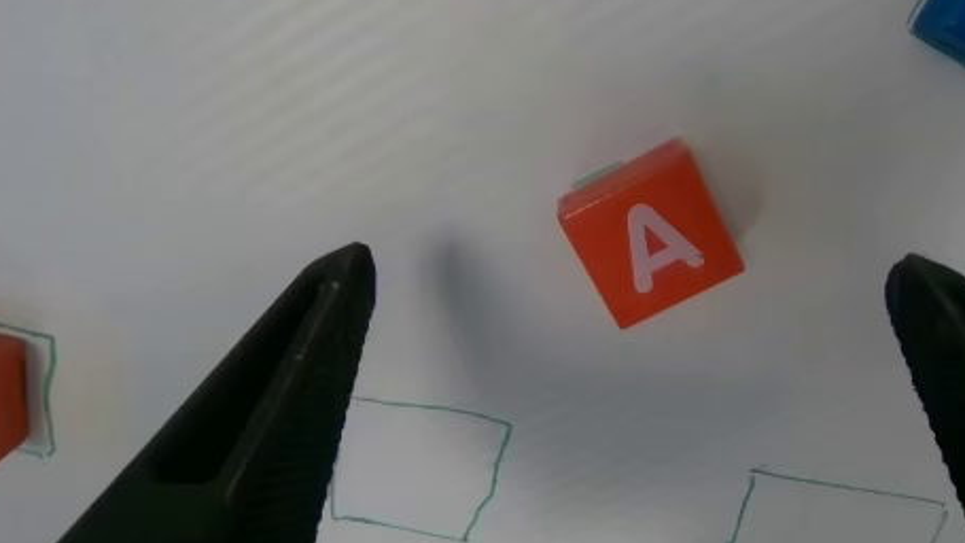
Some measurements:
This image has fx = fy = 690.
which way must the block at column 639, row 217 travel sideways to end up centred in the photo?
Left
Is the block at column 639, row 217 narrow enough to be grasped by fingers that can open only to 0.015 metres?
No
